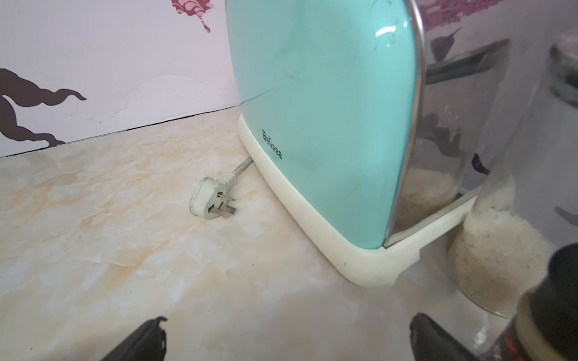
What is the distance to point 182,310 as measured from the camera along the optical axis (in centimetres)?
19.7

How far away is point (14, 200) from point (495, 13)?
49.1 centimetres

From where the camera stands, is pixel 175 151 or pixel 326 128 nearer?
pixel 326 128

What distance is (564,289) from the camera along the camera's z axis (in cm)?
9.0

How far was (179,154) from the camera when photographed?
35.5 cm

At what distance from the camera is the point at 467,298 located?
187 mm

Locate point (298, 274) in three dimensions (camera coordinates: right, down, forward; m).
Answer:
(0.007, 0.073, 0.212)

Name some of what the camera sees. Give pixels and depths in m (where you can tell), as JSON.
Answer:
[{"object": "glass jar", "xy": [561, 165]}, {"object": "mint-green toaster", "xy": [321, 107], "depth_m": 0.159}]

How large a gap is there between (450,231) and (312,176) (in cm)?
13.2

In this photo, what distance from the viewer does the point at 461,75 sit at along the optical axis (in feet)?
0.435

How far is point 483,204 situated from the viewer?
0.188 meters

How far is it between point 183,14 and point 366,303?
46.0 cm

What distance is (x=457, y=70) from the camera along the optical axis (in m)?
0.129

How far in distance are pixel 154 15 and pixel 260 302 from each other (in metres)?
0.429

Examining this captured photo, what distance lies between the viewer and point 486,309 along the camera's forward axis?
0.180 metres

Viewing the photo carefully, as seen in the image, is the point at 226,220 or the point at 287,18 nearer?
the point at 287,18

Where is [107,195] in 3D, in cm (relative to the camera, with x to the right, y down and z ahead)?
(-22.0, 1.7, 30.5)

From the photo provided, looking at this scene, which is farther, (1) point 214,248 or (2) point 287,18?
(1) point 214,248
